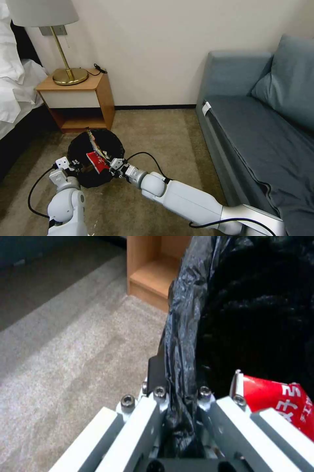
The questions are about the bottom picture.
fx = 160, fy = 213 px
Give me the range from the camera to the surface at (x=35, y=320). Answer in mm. 558mm or so.
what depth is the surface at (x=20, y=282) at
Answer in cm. It's about 66.4cm away.
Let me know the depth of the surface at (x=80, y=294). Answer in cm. The surface at (x=80, y=294) sits about 67.6cm away.
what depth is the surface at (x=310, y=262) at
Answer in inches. Depth: 5.8in.
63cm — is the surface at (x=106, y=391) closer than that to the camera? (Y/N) Y
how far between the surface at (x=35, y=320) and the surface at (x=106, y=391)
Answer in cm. Roughly 34.7cm in a straight line.
